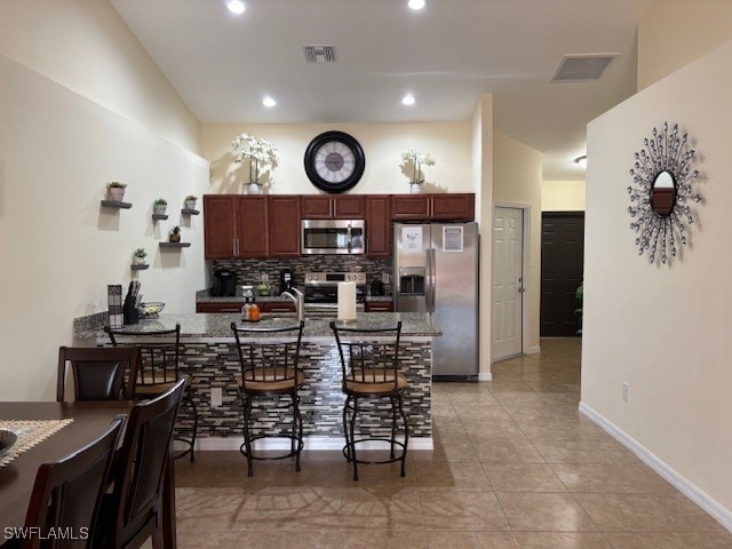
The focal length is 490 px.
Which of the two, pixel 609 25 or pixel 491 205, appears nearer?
pixel 609 25

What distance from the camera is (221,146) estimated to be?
6.06m

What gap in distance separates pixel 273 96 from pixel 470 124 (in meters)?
2.33

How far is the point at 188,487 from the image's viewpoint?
3029 millimetres

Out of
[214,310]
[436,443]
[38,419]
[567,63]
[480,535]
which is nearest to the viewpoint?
[38,419]

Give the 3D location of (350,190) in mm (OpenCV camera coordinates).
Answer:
(-187, -1020, 6004)

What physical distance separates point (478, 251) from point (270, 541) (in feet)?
12.1

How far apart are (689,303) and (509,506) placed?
5.12 feet

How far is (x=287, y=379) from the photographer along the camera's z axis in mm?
3172

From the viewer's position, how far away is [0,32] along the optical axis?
2.81m

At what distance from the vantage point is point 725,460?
256 cm

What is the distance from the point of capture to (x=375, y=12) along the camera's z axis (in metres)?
3.99

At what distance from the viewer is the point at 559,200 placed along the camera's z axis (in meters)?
8.30

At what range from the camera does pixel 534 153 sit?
22.1 feet

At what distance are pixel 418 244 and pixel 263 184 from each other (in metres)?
2.09

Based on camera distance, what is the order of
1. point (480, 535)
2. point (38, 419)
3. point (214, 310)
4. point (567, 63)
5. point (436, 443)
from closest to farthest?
point (38, 419) < point (480, 535) < point (436, 443) < point (567, 63) < point (214, 310)

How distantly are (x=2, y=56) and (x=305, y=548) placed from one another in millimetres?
3043

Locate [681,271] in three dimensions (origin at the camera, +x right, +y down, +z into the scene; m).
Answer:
(1.88, -0.02, 2.96)

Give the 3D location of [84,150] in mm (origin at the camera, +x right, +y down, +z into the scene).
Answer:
(-1953, -860, 3428)

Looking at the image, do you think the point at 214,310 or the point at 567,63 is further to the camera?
the point at 214,310

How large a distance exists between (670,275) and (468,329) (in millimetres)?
2499

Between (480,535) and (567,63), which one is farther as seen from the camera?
(567,63)

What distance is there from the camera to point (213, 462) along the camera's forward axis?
3.40 metres
